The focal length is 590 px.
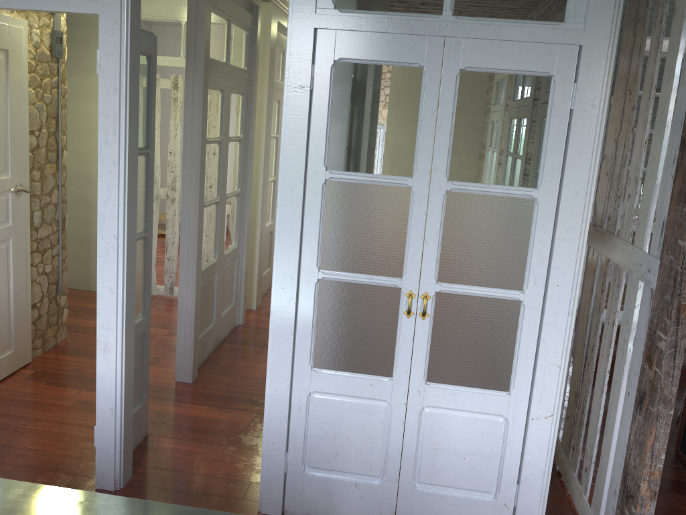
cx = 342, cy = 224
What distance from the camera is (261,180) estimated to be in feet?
17.8

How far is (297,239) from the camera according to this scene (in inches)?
99.3

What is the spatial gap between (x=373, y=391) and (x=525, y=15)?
168 centimetres

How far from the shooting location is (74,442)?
321 cm

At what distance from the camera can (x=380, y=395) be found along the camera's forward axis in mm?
2607

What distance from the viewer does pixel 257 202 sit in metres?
5.45

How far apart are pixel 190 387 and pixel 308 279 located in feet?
6.07

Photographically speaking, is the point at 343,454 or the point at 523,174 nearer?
the point at 523,174

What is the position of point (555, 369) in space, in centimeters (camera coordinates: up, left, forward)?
(-61, -89, 248)

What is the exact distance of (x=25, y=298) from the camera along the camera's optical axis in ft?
13.1

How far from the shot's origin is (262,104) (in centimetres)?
530

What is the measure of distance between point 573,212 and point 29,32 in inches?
137

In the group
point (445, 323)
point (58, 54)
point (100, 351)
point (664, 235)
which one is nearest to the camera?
point (664, 235)

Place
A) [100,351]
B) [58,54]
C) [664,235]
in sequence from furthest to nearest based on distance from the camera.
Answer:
[58,54] > [100,351] > [664,235]

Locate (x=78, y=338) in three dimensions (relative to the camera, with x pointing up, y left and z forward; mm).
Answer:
(-889, 2051, 4603)

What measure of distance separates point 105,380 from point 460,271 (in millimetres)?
1695

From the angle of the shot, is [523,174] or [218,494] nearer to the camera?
[523,174]

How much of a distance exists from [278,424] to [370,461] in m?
0.45

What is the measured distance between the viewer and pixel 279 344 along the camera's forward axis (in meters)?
2.61

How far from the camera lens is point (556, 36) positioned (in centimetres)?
227

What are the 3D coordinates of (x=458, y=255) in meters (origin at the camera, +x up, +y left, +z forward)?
(-0.13, -0.48, 2.48)

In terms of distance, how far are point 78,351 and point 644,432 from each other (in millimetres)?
3756
